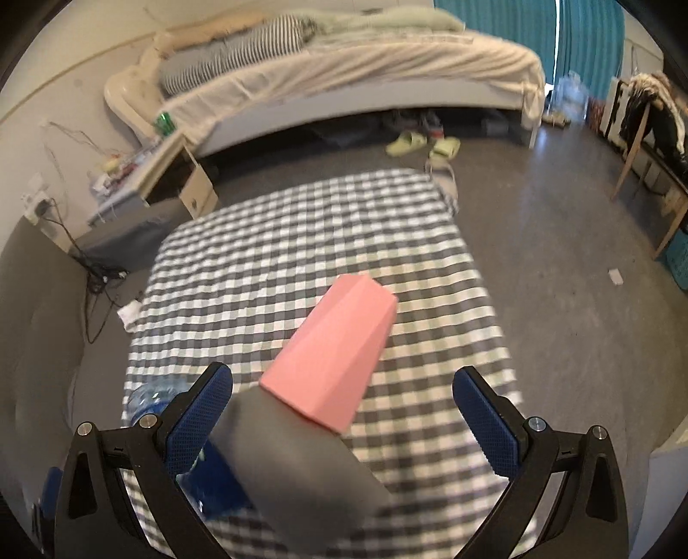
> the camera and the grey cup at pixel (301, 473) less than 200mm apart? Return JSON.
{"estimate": true}
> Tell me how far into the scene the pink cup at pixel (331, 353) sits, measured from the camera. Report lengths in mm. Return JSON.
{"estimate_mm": 149}
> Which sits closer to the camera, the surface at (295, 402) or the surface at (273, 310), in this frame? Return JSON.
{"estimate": "surface at (295, 402)"}
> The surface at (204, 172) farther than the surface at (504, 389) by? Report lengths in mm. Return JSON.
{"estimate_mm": 956}
